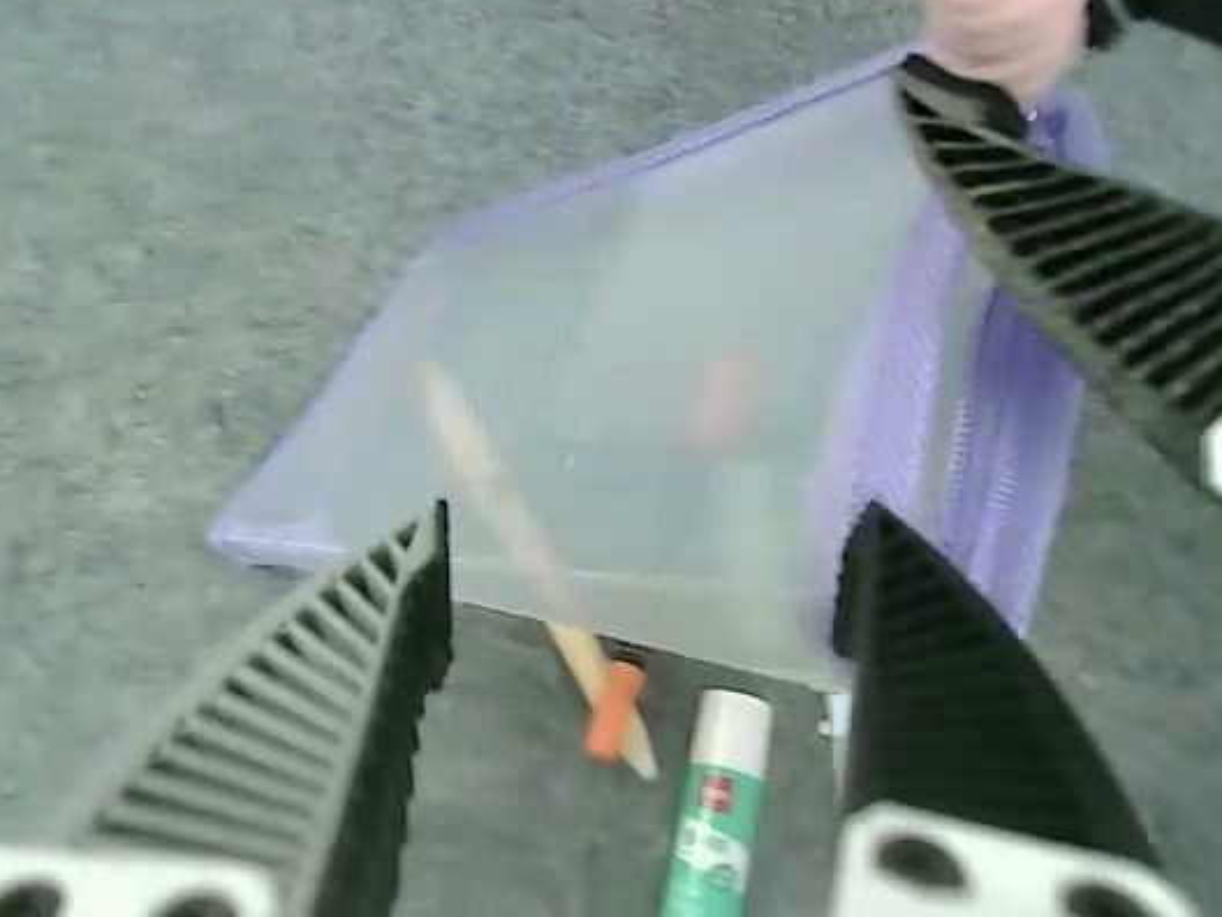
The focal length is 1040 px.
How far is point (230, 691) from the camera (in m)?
0.095
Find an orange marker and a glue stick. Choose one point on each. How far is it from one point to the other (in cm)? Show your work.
Orange marker: pixel (616, 707), depth ≈ 29.1 cm
Glue stick: pixel (734, 721), depth ≈ 30.3 cm
Gap in the image plane ≈ 3.6 cm
Depth gap = 30.3 - 29.1 = 1.2 cm
Straight-line distance = √(gap in the image plane² + depth gap²) = √(3.6² + 1.2²) = 3.8 cm
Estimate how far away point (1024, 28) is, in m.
0.114
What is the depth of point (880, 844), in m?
0.074
